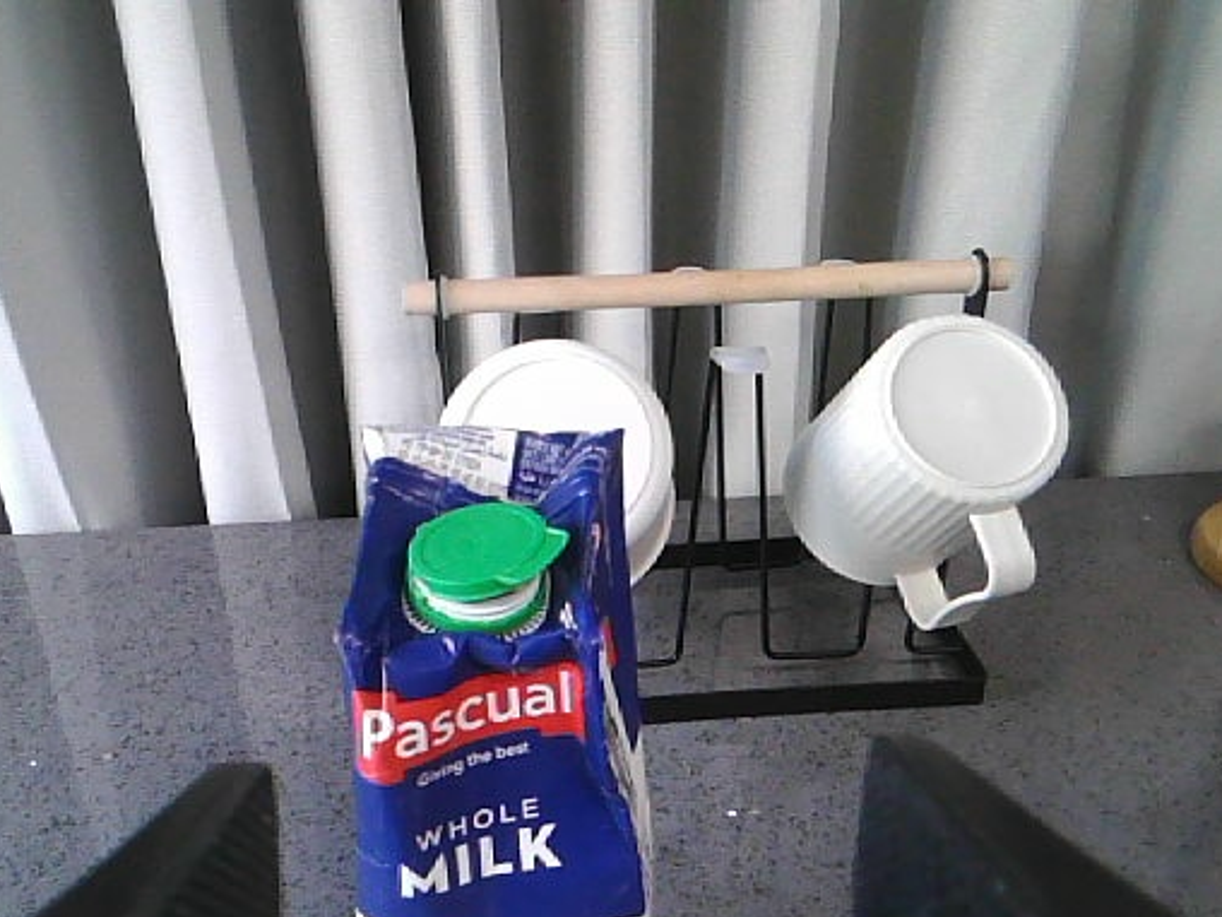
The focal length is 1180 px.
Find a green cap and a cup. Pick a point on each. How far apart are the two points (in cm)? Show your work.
Green cap: pixel (484, 552), depth ≈ 24.4 cm
Cup: pixel (948, 427), depth ≈ 42.2 cm
Offset in the image plane ≈ 15.4 cm
Depth offset = 42.2 - 24.4 = 17.8 cm
Distance = sqrt(offset in the image plane^2 + depth offset^2) = sqrt(15.4^2 + 17.8^2) = 23.5 cm
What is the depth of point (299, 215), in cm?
60.8
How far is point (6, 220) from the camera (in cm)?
56.8
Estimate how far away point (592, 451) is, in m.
0.27
